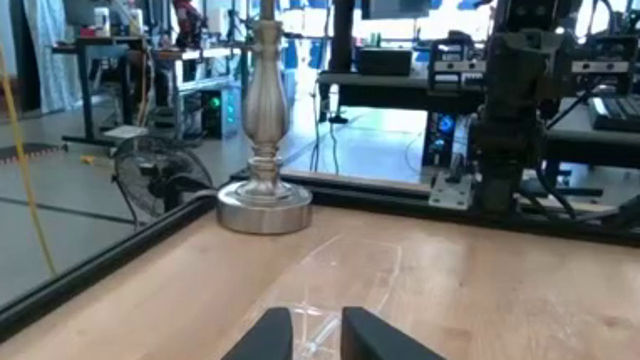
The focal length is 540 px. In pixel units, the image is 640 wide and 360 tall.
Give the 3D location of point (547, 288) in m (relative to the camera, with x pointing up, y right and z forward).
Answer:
(-0.111, 0.226, 0.564)

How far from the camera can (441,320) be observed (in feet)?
1.59

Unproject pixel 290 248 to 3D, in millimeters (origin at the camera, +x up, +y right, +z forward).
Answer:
(-80, -35, 624)

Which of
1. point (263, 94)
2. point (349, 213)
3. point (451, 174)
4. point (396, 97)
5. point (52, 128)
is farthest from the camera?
point (52, 128)

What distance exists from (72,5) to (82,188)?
5.954 ft

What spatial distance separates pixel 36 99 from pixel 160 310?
5.82 metres

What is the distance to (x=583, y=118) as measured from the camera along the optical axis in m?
1.20

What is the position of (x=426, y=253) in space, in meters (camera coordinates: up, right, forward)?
(-0.086, 0.120, 0.636)

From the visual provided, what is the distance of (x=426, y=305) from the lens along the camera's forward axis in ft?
1.68

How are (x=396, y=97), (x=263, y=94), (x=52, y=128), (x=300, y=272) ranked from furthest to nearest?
(x=52, y=128) → (x=396, y=97) → (x=263, y=94) → (x=300, y=272)

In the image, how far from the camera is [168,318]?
456 millimetres

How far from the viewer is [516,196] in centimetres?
74.2

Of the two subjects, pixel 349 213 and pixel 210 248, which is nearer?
pixel 210 248

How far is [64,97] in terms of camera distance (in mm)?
5395

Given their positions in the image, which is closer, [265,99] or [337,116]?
[265,99]

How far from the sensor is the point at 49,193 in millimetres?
3481

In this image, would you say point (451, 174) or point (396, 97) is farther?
point (396, 97)

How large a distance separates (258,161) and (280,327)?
60.5cm

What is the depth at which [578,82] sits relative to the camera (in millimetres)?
588

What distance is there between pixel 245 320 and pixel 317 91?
88.4cm

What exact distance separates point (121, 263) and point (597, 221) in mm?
574

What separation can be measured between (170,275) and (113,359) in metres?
0.15

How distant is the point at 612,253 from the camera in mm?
666
